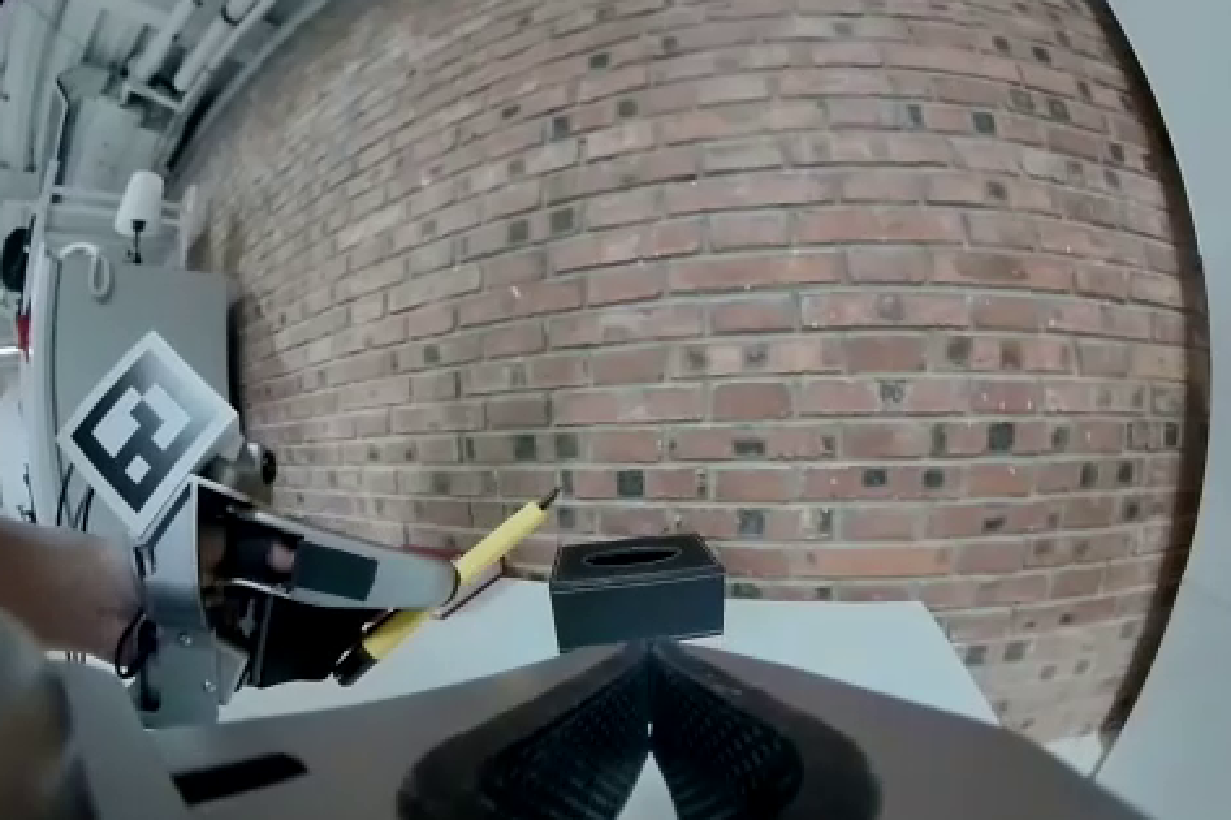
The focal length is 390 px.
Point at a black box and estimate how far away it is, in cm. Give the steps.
Location: (644, 587)
Edge pixels: (553, 599), (724, 582)
Size in pixels = sqrt((724 - 553)^2 + (599 - 582)^2) = 172 px
True size: about 19.4 cm
Depth = focal length * true size / size in pixels = 390 * 19.4 / 172 = 44.0 cm
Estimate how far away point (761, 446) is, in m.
0.521
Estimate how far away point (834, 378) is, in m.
0.487
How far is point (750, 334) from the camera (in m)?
0.506
